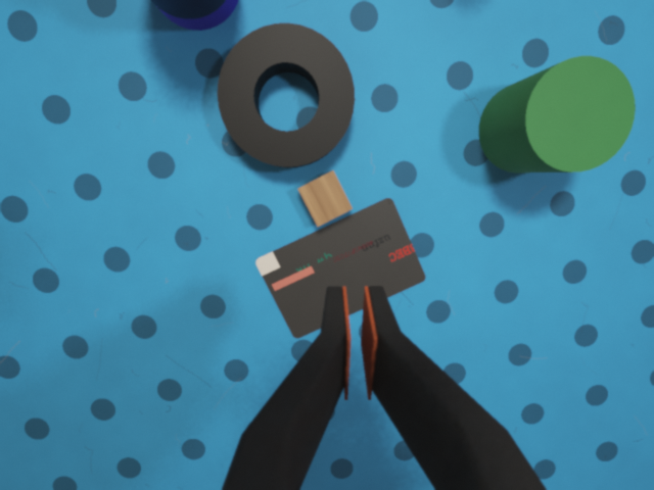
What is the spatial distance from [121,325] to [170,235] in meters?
0.062

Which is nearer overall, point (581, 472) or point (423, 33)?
point (423, 33)

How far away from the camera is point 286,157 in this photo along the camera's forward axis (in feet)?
0.641

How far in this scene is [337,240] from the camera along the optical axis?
222mm

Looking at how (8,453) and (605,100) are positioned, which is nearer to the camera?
(605,100)

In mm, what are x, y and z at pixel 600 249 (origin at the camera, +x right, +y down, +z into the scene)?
(162, 3, 230)

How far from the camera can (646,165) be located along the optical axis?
22.3 centimetres

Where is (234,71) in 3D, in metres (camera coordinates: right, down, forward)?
(-0.044, -0.083, 0.187)

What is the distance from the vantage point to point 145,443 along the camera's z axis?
0.791ft

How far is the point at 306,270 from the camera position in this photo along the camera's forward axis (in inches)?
8.85

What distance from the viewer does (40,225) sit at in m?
0.215

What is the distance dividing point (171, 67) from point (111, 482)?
0.251m

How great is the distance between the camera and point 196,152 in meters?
0.212

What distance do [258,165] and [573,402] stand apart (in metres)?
0.244

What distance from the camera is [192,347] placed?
23.1 cm

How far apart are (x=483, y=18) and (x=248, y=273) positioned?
0.187 metres

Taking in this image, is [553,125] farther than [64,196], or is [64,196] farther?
[64,196]
